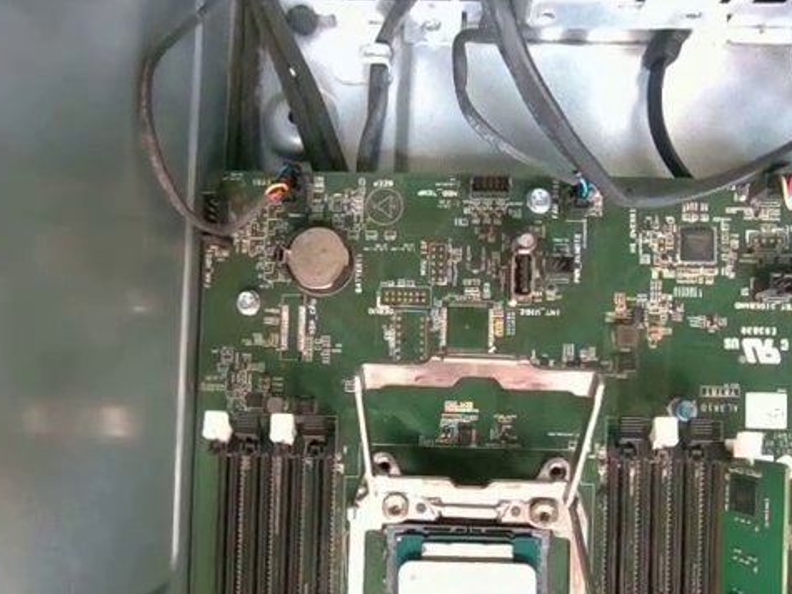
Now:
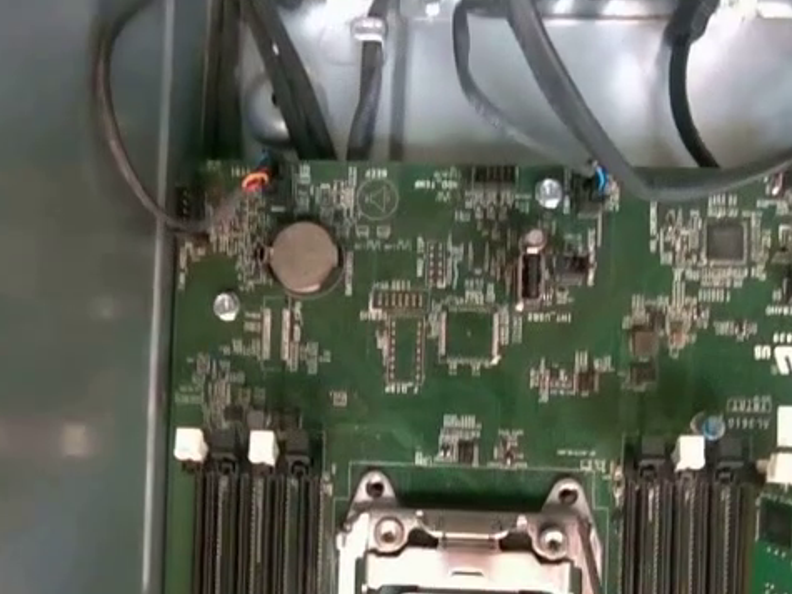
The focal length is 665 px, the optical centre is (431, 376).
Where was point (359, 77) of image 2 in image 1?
[367, 96]
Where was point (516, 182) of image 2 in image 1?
[509, 191]
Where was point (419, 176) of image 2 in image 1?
[422, 185]
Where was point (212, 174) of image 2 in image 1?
[235, 184]
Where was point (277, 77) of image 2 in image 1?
[293, 97]
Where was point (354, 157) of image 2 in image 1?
[363, 169]
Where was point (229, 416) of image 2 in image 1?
[250, 402]
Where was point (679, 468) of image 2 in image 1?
[656, 446]
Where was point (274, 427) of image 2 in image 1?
[292, 412]
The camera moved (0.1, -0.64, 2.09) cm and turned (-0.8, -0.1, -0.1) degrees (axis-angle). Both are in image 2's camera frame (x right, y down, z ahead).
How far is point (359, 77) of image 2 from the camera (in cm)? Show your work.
Match in image 1: (367, 96)
Lens distortion: small
Corrected for the turn = (367, 96) rotated by (0.8, 0.1, 0.1) degrees = (368, 85)
Shift in x = 368 - 359 = 9 px, too small to triangulate
Depth by eye ≈ 21.5 cm
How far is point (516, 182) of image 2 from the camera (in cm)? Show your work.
Match in image 1: (509, 191)
Lens distortion: small
Corrected for the turn = (509, 191) rotated by (0.8, 0.1, 0.1) degrees = (511, 181)
Shift in x = 511 - 516 = -5 px, too small to triangulate
Depth by eye ≈ 19.4 cm
